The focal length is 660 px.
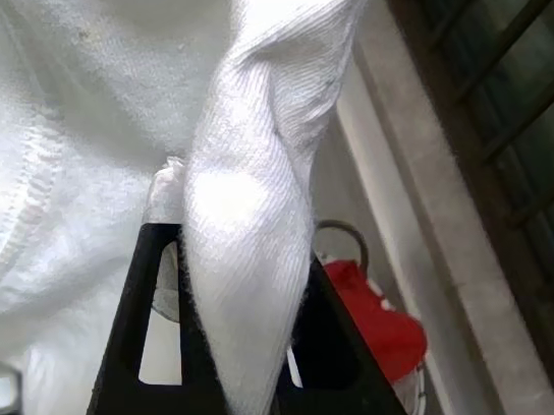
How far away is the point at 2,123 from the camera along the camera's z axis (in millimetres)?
137

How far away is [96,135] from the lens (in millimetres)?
137

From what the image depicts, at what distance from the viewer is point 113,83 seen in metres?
0.121

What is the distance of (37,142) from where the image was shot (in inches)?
5.50

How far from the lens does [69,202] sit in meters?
0.147

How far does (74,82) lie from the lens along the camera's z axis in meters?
0.126

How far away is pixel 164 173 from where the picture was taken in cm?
13.6

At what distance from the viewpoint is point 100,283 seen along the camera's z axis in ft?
0.523

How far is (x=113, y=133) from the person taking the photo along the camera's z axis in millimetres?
134

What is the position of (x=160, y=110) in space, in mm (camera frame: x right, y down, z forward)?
(-23, -19, 125)
